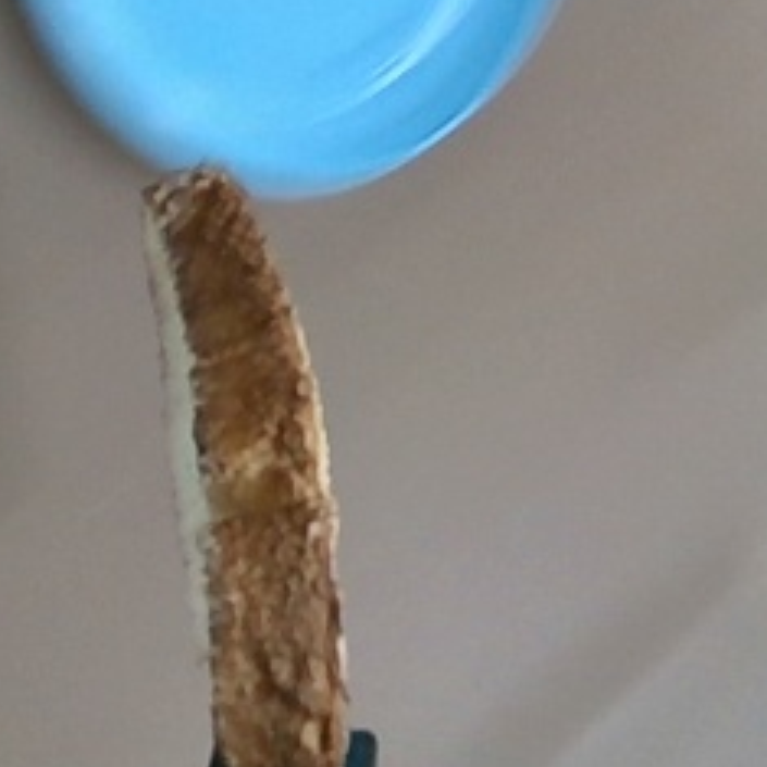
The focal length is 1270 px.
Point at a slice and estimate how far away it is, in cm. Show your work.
Pixel: (246, 409)
Edges: (180, 501), (326, 483)
Span in the image = √((326 − 180)² + (501 − 483)²) = 147 px
Actual span ≈ 1.6 cm
Distance = focal length × actual span ÷ span in the image = 1270 × 1.6 ÷ 147 = 13.8 cm
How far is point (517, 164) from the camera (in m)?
0.49
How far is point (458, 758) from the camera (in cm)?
58.3
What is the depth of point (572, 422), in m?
0.56
